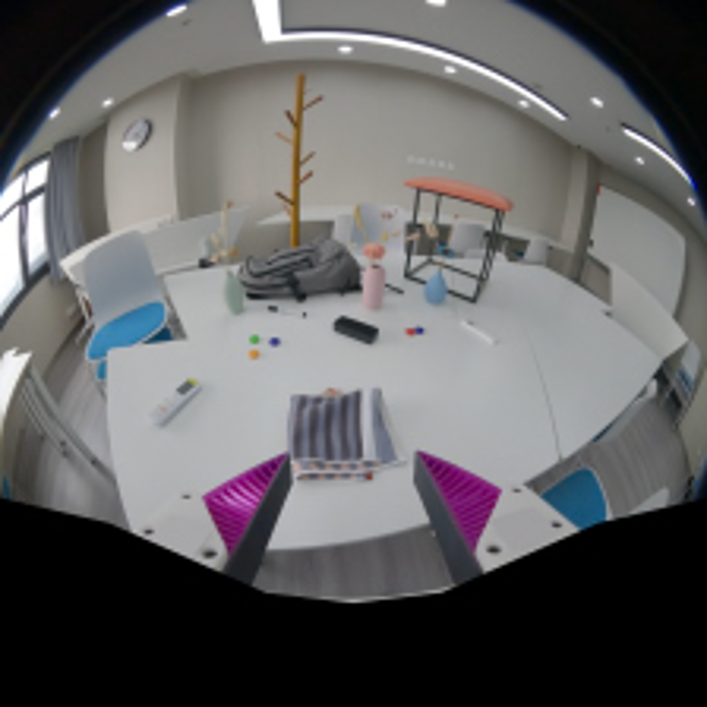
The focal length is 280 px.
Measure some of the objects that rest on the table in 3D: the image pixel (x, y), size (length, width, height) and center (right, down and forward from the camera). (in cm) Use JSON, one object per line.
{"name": "striped folded cloth", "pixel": [345, 437], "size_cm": [20.9, 18.1, 4.1], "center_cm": [-2.2, 15.6, 52.4]}

